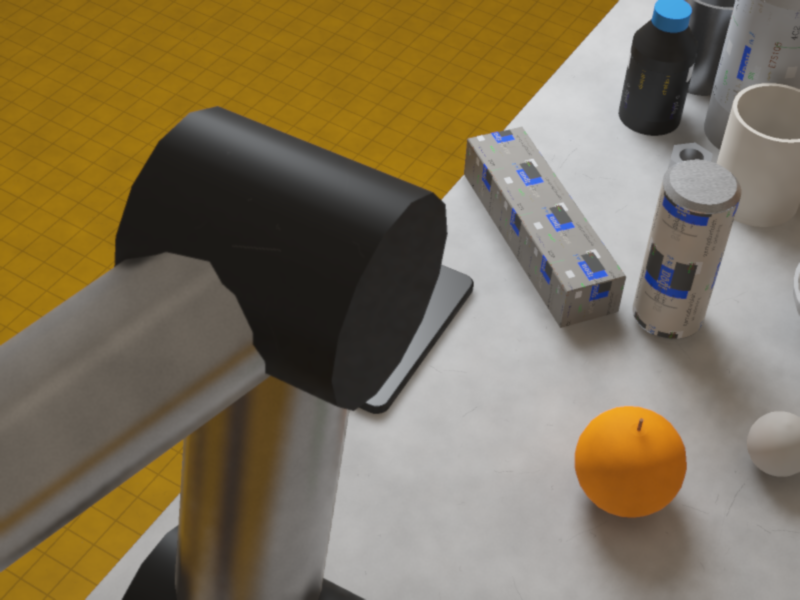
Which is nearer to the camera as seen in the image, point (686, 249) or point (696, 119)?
point (686, 249)

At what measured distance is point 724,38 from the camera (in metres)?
1.139

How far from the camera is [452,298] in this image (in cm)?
100.2

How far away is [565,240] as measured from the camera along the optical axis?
1004 millimetres

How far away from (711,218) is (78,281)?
5.223 ft

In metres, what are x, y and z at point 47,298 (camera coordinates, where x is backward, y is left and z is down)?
(-2.273, 0.591, -0.003)

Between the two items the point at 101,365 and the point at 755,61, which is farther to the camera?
the point at 755,61

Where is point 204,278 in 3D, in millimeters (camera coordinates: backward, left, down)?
(-486, 70, -8)

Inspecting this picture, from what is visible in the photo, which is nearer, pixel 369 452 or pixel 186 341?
pixel 186 341

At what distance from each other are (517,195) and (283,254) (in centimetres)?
57.7

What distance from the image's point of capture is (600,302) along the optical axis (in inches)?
39.05

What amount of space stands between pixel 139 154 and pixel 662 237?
5.744ft

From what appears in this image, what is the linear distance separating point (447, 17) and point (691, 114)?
1758 millimetres

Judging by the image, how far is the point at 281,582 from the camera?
23.20 inches

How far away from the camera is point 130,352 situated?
47.8 cm

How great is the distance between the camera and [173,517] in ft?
2.856

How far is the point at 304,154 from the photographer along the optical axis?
1.654 ft

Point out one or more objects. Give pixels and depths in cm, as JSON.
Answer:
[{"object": "can", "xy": [685, 248], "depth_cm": 92.2}, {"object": "ball", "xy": [776, 443], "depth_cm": 88.3}]
